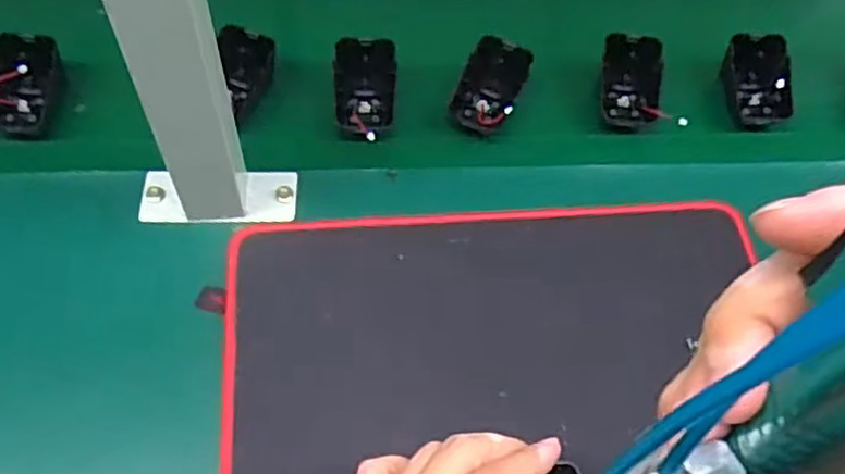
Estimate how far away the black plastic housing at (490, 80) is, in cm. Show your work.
Endpoints: (509, 42), (471, 132)
Actual span ≈ 7.1 cm
Span in the image = √((509 - 471)² + (132 - 42)²) = 98 px
Focal length ≈ 750 px
Distance = focal length · actual span / span in the image = 750 · 7.1 / 98 = 54.3 cm
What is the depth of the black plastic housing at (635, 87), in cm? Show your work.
Endpoints: (634, 35), (625, 130)
Actual span ≈ 7.0 cm
Span in the image = √((634 - 625)² + (130 - 35)²) = 95 px
Distance = focal length · actual span / span in the image = 750 · 7.0 / 95 = 55.3 cm
